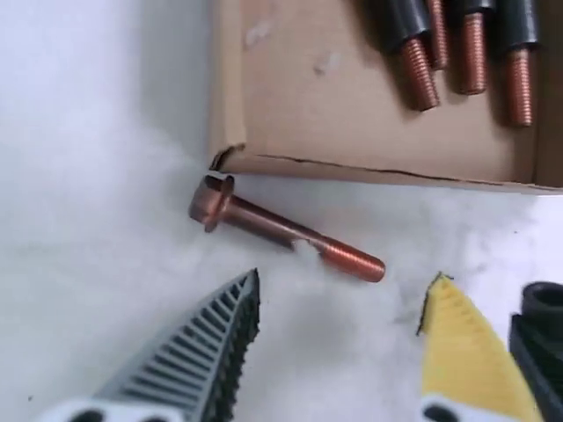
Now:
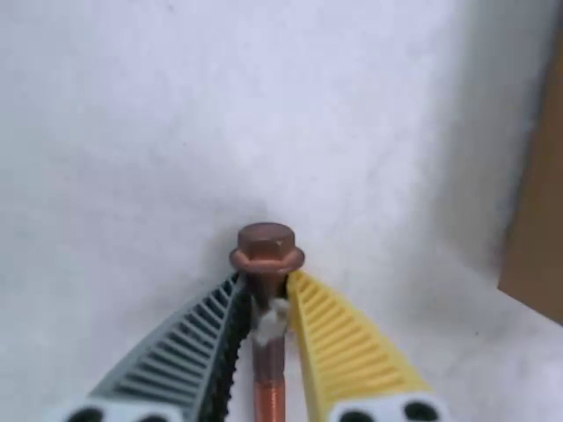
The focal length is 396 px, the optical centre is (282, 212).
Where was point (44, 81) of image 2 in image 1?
out of view
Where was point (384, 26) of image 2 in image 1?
out of view
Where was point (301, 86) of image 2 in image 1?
out of view
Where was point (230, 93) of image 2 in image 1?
out of view
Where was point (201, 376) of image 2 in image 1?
on the gripper
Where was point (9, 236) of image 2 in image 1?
out of view
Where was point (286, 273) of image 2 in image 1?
moved
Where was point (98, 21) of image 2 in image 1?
out of view
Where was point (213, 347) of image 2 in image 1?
on the gripper
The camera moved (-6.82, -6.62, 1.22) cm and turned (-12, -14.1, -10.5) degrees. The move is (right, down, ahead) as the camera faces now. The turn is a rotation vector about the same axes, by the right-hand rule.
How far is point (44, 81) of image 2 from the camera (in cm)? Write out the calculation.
Match in image 1: out of view, so can't triangulate
Estimated depth ~ 12.4 cm
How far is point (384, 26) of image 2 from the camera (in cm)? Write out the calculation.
Match in image 1: out of view, so can't triangulate
Estimated depth ~ 12.6 cm
